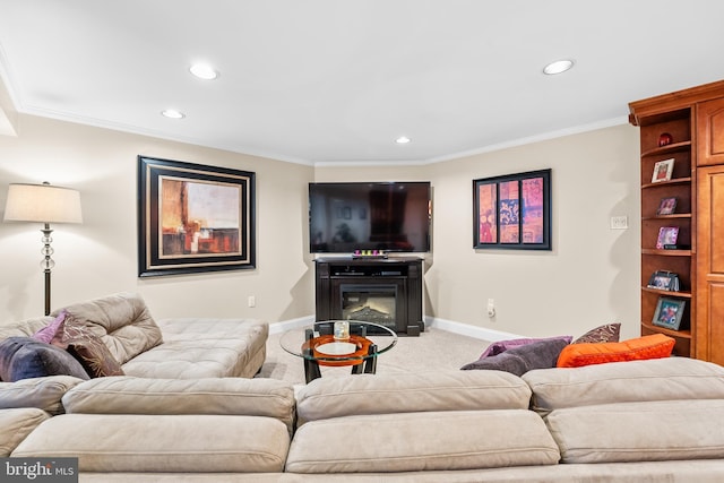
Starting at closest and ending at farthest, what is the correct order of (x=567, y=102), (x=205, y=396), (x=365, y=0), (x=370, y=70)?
(x=205, y=396), (x=365, y=0), (x=370, y=70), (x=567, y=102)

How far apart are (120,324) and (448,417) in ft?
7.42

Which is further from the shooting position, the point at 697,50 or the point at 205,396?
the point at 697,50

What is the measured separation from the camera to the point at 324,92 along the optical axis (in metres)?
2.31

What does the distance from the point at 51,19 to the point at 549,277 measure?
4157 millimetres

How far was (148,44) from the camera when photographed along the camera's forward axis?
174cm

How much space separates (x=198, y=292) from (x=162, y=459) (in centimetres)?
299

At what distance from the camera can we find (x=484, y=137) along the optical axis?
134 inches

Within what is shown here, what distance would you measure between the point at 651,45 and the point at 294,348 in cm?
279

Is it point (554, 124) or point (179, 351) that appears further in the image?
point (554, 124)

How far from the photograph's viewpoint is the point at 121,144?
117 inches

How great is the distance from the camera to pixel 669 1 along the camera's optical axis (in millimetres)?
1438

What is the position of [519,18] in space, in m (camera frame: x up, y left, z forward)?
(1.08, -0.76, 1.55)

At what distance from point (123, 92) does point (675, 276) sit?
436 cm

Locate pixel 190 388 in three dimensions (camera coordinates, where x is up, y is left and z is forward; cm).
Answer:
(-43, 50, 93)

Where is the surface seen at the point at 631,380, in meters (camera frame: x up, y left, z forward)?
(-0.41, -0.79, 0.94)

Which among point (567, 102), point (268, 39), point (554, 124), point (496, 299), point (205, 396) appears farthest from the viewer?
point (496, 299)

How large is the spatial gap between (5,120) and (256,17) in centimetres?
209

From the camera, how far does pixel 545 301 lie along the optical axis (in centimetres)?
337

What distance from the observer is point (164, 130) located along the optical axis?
3.13 m

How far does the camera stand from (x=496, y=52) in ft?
5.99

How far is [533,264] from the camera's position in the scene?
3445mm

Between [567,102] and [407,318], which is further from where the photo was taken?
[407,318]
